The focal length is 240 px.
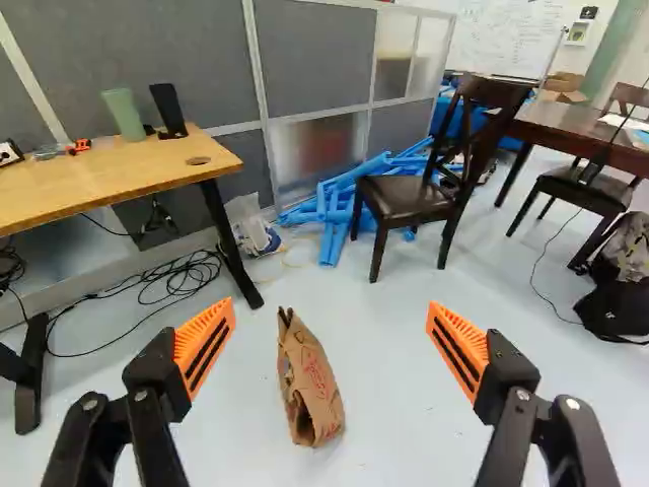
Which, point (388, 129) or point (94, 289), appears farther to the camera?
point (388, 129)

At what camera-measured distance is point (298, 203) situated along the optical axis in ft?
5.989

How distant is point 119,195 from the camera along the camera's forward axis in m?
0.617

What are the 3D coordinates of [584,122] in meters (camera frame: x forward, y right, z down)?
(0.928, 0.993, -0.522)

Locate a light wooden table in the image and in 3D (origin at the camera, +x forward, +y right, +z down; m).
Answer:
(101, 182), at (0.657, -0.642, -0.198)

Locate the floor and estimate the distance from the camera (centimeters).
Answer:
(395, 406), 88.0 centimeters

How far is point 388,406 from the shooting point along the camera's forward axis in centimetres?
88.0

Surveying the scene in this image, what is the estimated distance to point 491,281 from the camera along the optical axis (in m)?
1.343

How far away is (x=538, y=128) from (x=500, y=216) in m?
1.158

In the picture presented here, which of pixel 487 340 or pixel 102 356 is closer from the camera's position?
pixel 487 340

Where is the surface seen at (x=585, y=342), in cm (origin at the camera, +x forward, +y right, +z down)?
(106.6, 113.6, 40.1)

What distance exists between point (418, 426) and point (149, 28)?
1.772 m

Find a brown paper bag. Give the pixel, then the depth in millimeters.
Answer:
(312,380), 728 millimeters

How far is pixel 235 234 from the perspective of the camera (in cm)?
140.8

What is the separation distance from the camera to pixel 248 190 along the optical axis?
4.999ft

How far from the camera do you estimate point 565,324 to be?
1.140 m

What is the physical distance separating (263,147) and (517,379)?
1579 mm

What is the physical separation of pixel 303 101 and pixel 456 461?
5.962ft

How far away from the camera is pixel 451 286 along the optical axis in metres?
1.318

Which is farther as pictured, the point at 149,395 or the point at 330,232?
the point at 330,232
